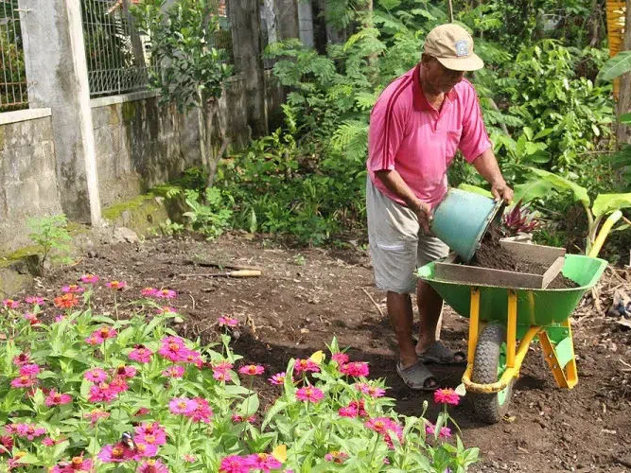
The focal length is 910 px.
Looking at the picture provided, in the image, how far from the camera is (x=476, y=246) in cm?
455

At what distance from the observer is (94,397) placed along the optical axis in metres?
3.04

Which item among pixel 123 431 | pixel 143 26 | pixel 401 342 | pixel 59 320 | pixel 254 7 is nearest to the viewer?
pixel 123 431

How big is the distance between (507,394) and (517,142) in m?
4.22

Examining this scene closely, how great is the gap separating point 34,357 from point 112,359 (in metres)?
0.30

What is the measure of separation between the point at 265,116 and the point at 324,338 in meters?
6.60

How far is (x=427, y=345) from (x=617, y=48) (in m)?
5.53

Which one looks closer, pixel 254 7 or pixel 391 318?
pixel 391 318

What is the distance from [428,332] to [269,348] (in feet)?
3.22

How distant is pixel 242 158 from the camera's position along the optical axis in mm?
10140

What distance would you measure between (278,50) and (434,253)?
4942 millimetres

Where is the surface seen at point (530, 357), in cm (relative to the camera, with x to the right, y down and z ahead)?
(131, 74, 554)

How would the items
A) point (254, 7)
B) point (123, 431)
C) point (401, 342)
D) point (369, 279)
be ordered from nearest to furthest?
point (123, 431) < point (401, 342) < point (369, 279) < point (254, 7)

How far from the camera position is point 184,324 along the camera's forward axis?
5.68 m

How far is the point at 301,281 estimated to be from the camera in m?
7.01

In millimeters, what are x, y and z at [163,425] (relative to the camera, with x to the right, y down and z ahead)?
(-538, 667, 3220)

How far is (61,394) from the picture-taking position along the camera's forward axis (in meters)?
3.53

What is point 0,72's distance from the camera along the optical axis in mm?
6865

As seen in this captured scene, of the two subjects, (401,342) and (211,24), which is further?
(211,24)

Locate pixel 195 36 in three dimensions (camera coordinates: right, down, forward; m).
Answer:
(-1.17, -1.95, 8.85)

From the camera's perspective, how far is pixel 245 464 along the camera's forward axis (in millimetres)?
2725

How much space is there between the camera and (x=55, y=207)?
290 inches

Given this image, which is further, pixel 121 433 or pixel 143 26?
pixel 143 26
